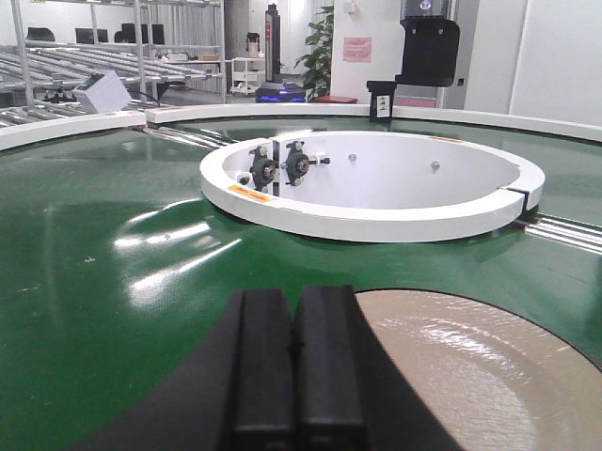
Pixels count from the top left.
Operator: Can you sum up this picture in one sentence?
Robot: A dark gripper reaches over a shiny green surface with a pale round disk and a curved white-rimmed structure on it, in what looks like an indoor workspace.
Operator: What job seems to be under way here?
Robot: Unclear; perhaps handling the pale round disk
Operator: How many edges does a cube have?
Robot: A cube has 12 edges.
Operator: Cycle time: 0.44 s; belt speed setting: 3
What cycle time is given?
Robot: The cycle time given is 0.44 s.
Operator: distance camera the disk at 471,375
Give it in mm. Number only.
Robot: 334
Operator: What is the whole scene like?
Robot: A glossy green surface fills most of the view, with a flat beige round shape at the lower right and a low white curved enclosure behind it. Two small dark metallic fittings sit inside the enclosure near its left end. Further back are white walls or panels, a leafy plant and some dark equipment, while a blurry dark gripper shows at the bottom.
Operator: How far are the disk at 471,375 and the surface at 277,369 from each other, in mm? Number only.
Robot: 290
